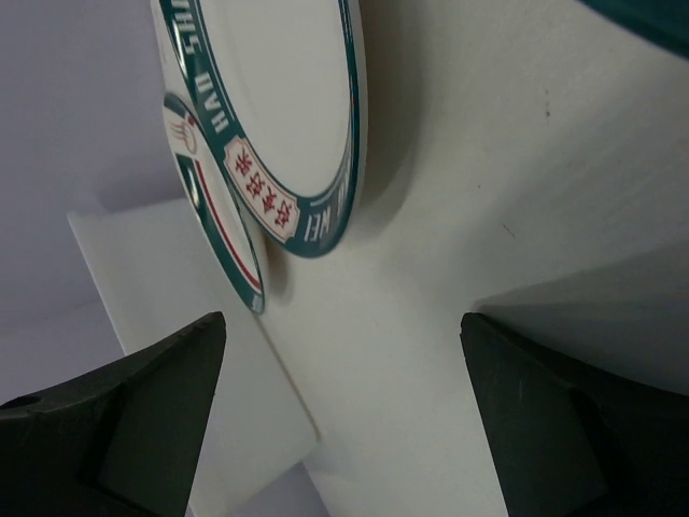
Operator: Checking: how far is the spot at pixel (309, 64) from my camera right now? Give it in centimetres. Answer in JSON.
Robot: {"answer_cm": 17.0}
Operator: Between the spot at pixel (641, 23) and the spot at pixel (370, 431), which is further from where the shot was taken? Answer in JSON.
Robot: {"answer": "spot at pixel (370, 431)"}
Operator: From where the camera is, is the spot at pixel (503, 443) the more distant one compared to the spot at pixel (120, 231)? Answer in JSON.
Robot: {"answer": false}
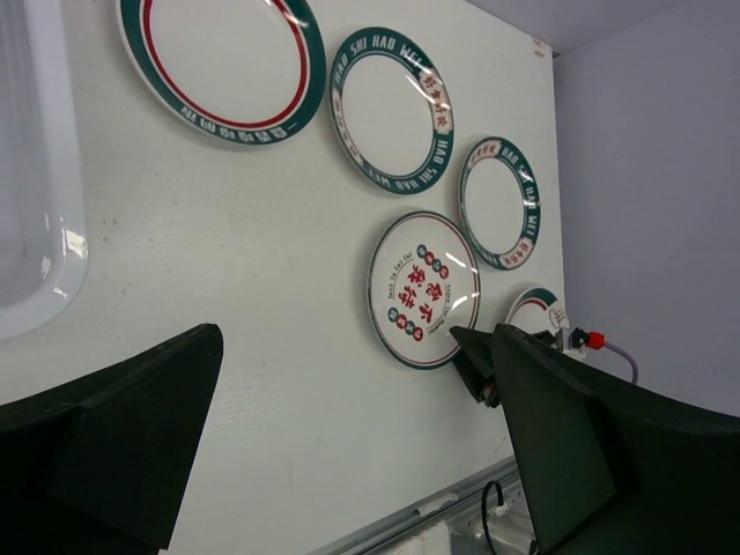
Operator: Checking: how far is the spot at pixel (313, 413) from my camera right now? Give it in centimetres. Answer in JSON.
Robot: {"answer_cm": 48.1}
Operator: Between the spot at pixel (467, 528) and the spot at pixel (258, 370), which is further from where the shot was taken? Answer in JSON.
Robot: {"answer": "spot at pixel (467, 528)"}
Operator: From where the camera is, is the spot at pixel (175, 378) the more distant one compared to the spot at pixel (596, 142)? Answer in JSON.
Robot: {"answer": false}
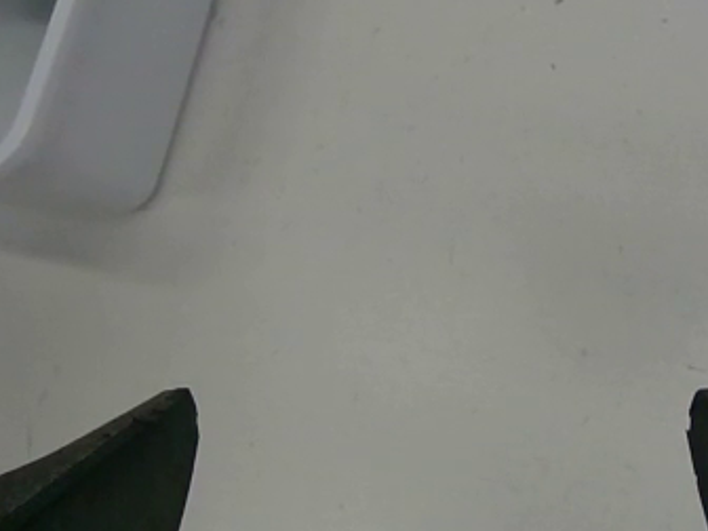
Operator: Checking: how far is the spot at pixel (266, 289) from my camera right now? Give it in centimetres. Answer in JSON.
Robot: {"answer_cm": 56.2}
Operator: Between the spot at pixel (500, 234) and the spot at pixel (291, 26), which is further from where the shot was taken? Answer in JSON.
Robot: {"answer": "spot at pixel (291, 26)"}
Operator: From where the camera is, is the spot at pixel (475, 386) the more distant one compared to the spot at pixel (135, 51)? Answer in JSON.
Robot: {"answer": false}
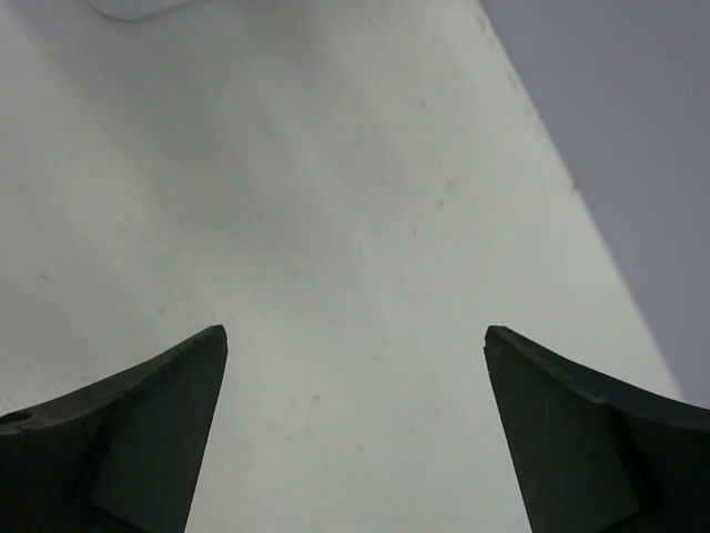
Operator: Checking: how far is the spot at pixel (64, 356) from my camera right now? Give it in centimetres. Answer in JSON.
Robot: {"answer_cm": 29.4}
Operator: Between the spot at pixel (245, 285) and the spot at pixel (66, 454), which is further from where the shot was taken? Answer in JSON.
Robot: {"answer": "spot at pixel (245, 285)"}
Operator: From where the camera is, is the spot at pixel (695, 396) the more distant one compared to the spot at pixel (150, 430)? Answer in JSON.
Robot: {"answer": true}
